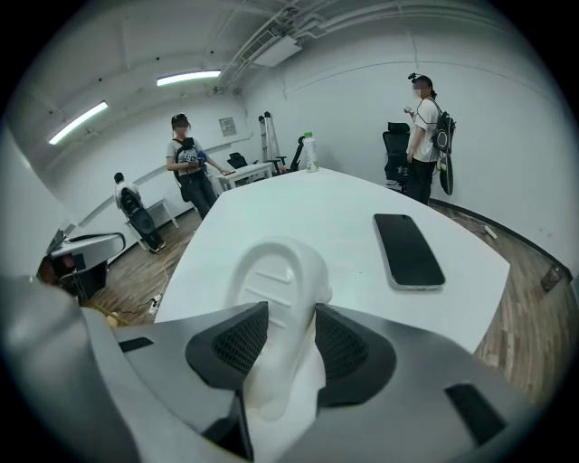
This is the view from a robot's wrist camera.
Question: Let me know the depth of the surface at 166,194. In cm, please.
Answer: 275.4 centimetres

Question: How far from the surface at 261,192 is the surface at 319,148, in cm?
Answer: 272.2 centimetres

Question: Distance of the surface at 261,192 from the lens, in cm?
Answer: 55.9 centimetres

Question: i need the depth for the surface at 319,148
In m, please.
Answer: 2.584 metres

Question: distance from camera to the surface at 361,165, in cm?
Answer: 219.2 centimetres

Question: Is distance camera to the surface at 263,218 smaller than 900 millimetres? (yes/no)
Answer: yes

